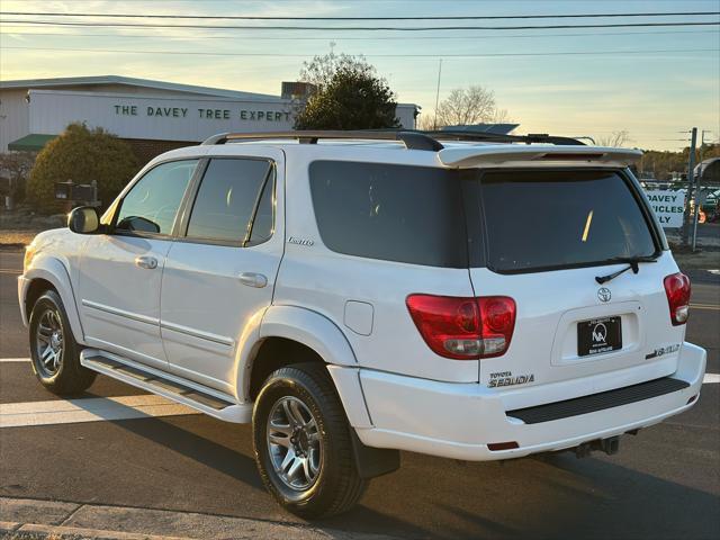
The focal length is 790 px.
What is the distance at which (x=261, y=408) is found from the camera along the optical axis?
419cm

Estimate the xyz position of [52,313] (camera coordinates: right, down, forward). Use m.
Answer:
(-2.37, 0.33, 6.09)

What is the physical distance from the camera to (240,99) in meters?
33.0

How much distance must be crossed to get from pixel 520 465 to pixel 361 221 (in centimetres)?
205

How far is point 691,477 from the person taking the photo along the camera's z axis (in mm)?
4742

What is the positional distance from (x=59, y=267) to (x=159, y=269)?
141 centimetres

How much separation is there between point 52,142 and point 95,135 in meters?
1.58

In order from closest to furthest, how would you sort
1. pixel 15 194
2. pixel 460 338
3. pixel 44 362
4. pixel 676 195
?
pixel 460 338 → pixel 44 362 → pixel 676 195 → pixel 15 194

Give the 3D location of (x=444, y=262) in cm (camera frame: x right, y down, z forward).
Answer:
(37, -3, 346)

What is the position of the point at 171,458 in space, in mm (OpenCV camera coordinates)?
(-1167, 1167, 4906)

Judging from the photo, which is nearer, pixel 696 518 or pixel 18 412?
pixel 696 518

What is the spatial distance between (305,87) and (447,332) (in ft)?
87.6

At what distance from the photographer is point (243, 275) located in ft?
13.9

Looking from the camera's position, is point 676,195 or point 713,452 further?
point 676,195

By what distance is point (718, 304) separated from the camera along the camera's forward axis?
11.9 meters

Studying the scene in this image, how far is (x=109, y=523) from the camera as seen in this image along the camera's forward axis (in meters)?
3.90

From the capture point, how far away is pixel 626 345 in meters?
3.88

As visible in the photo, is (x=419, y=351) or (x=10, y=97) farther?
(x=10, y=97)

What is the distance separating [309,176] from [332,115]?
1757 centimetres

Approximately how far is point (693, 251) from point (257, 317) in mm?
17545

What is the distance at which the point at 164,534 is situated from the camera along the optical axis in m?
3.78

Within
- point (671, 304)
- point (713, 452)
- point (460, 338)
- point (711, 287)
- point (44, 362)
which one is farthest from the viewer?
point (711, 287)

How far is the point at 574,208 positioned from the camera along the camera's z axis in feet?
12.9
